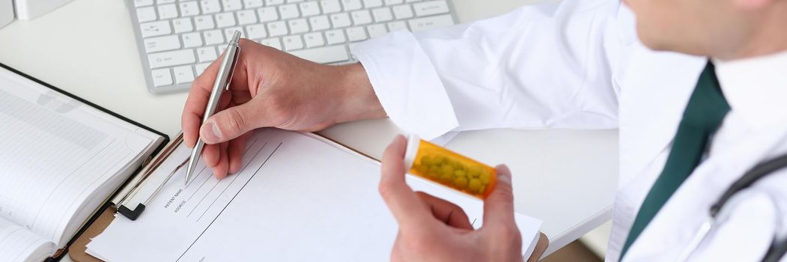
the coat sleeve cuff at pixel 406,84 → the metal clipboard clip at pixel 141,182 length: 9 inches
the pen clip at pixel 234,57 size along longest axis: 2 inches
